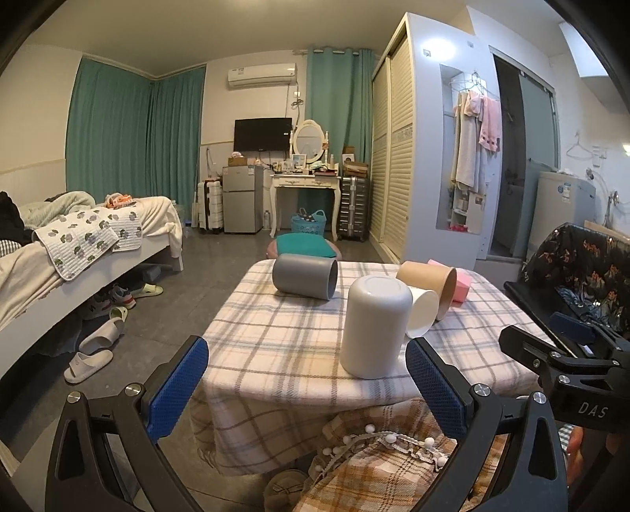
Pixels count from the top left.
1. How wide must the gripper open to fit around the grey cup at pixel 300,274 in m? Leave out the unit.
0.066
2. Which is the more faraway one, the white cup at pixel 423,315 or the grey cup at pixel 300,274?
grey cup
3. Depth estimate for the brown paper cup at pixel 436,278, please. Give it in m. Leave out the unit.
0.325
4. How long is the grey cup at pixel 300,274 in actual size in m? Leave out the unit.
0.117
